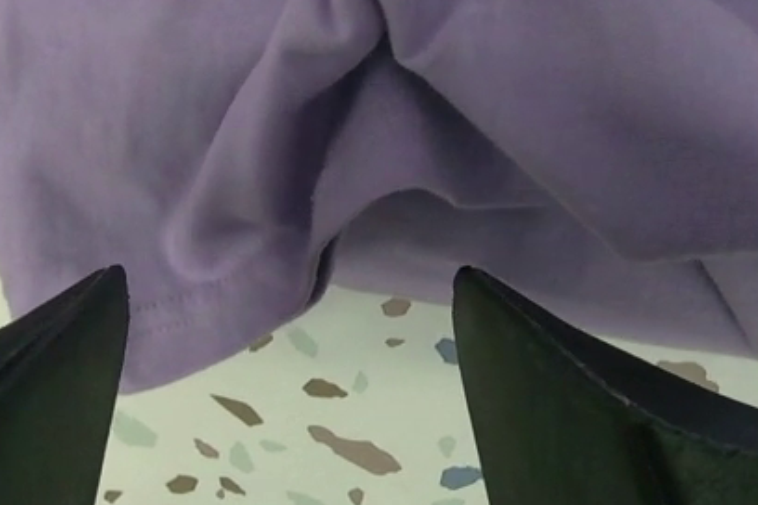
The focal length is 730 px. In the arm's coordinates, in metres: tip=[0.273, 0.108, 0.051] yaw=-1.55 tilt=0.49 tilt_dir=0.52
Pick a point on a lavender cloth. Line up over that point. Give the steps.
Lavender cloth: at (229, 19)
Where the gripper would land: (294, 274)
Offset right in the image ≈ -0.019 m
Offset up in the image ≈ 0.048 m
Image right, in the arm's axes = (cos(yaw), sin(yaw)) = (cos(-1.55), sin(-1.55)) = (0.021, -1.000)
Image up, in the arm's axes = (-sin(yaw), cos(yaw)) = (1.000, 0.021)
Move = offset right × image right + offset up × image up = -0.019 × (0.021, -1.000) + 0.048 × (1.000, 0.021) = (0.048, 0.020) m
New position = tip + move = (0.273, 0.108) + (0.048, 0.020) = (0.321, 0.128) m
Distance to move = √(0.048² + 0.020²) = 0.052 m
Already lined up (within 0.02 m)? 0.052 ≥ 0.02, so no
